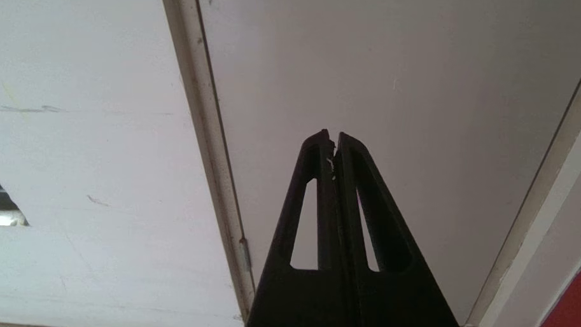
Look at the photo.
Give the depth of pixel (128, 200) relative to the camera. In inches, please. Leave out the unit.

29.8

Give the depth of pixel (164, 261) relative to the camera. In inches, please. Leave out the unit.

34.6

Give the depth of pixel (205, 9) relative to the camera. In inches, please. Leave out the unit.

21.0

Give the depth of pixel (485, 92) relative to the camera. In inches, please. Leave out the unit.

22.3

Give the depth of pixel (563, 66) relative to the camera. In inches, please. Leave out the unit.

20.9

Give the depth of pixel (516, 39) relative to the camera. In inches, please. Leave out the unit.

20.2

